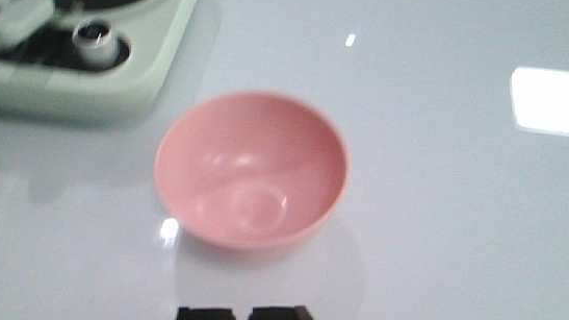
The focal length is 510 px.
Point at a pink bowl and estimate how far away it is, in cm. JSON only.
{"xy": [251, 167], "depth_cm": 41.0}
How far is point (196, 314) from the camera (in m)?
0.108
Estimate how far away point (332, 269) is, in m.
0.370
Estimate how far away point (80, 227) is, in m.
0.395
